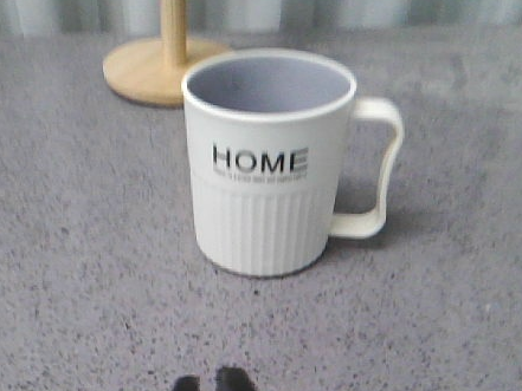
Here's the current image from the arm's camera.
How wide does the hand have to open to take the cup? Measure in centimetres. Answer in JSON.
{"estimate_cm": 10.0}
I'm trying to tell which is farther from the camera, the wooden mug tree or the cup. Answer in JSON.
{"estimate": "wooden mug tree"}
